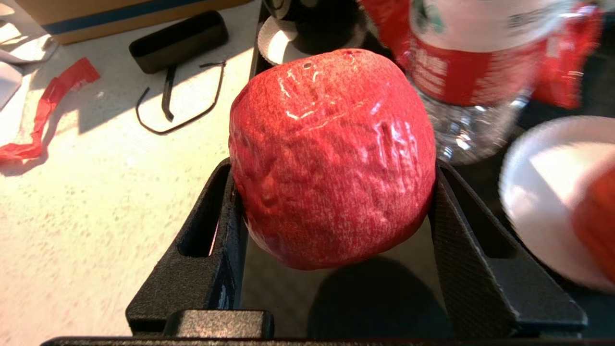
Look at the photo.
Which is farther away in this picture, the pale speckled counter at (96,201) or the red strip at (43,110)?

red strip

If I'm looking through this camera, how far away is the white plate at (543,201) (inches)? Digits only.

7.2

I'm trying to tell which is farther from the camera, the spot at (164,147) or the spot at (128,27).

spot at (128,27)

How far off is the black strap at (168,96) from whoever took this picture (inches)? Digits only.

13.3

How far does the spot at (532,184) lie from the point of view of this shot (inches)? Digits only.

7.4

